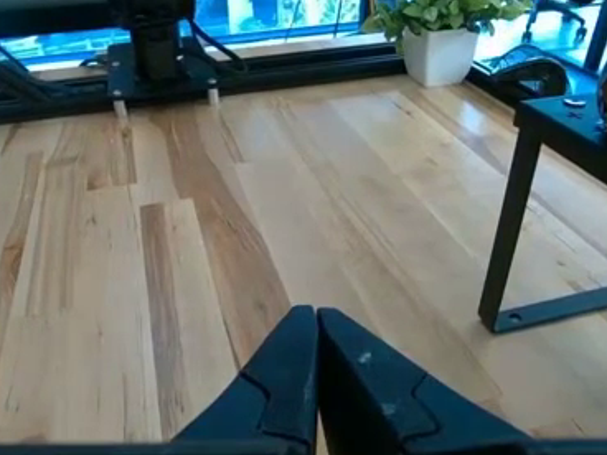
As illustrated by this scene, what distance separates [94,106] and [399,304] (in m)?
0.43

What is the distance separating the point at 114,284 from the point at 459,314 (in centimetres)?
22.5

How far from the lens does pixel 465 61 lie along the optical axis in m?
0.63

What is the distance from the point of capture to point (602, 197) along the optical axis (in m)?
0.44

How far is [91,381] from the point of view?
0.29 meters

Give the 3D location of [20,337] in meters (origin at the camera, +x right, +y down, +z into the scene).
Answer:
(-0.172, 0.067, 0.313)

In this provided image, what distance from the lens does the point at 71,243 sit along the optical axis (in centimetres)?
39.2

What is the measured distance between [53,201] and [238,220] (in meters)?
0.16

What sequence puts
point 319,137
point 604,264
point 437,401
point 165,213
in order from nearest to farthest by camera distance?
point 437,401 < point 604,264 < point 165,213 < point 319,137

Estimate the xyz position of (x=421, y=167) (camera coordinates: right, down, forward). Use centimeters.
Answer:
(10.5, -5.4, 48.6)

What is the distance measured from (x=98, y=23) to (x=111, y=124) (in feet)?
1.23

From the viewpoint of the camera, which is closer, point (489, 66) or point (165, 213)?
point (165, 213)

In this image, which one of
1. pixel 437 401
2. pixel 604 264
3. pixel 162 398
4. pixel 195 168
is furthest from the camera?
pixel 195 168

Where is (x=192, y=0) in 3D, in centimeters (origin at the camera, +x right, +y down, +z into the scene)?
(-12.0, -24.4, 57.1)

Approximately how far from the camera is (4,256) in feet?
1.24

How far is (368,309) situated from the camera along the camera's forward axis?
0.34 metres

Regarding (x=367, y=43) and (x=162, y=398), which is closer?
(x=162, y=398)

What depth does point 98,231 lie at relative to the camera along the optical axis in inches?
15.90

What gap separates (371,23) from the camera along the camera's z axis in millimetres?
633

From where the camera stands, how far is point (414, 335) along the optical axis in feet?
1.04

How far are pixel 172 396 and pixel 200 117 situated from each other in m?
0.37

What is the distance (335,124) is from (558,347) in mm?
330

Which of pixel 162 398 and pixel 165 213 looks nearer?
pixel 162 398
